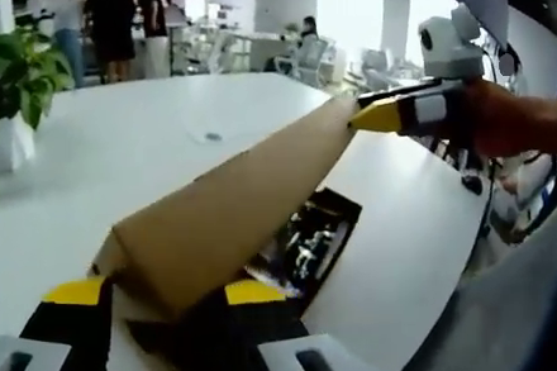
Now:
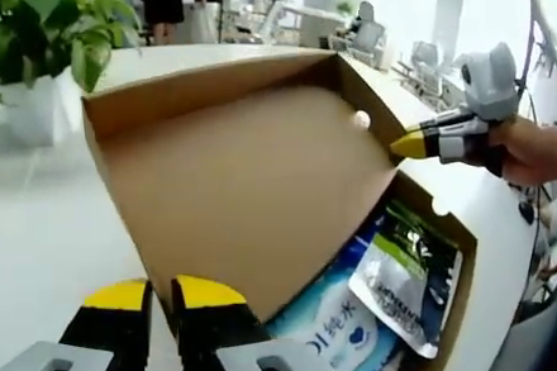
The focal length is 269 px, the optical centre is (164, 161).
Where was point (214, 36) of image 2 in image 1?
[165, 68]
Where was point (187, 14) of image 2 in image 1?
[139, 50]
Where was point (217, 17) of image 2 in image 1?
[167, 50]
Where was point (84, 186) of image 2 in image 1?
[39, 203]
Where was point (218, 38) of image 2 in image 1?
[170, 70]
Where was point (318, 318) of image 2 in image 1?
hidden
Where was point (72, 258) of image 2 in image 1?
[25, 247]
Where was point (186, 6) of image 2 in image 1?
[137, 42]
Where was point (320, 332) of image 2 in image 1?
hidden
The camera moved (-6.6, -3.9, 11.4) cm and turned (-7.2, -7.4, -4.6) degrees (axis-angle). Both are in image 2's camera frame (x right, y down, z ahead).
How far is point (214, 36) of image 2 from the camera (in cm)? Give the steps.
Match in image 1: (165, 68)
Lens distortion: too large to triangulate
Depth ≈ 270.9 cm
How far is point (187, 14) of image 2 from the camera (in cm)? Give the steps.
Match in image 1: (139, 50)
Lens distortion: too large to triangulate
Depth ≈ 266.0 cm
